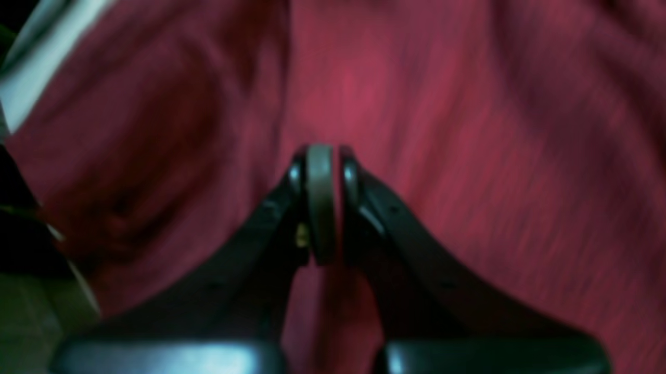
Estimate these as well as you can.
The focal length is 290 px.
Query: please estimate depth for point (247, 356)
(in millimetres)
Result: 36 millimetres
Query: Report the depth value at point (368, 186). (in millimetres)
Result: 93 millimetres
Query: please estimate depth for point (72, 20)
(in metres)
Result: 0.278 metres
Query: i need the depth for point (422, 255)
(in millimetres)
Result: 64 millimetres
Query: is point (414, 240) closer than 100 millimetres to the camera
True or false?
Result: true
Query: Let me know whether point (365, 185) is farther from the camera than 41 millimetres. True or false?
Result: true
